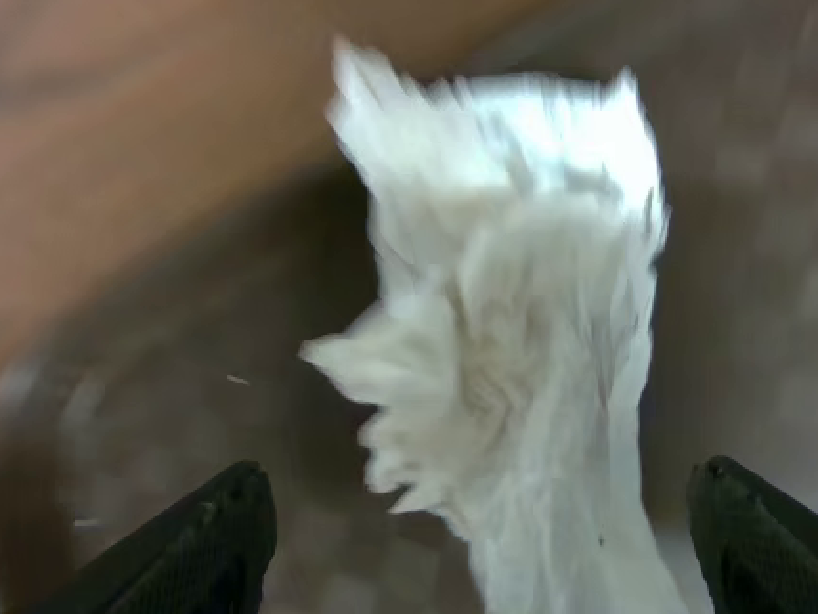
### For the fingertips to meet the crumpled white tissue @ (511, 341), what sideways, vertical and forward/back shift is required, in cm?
right: 0.8 / up: 0.3 / forward: 3.8

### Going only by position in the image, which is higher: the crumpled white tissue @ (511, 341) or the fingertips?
the crumpled white tissue @ (511, 341)

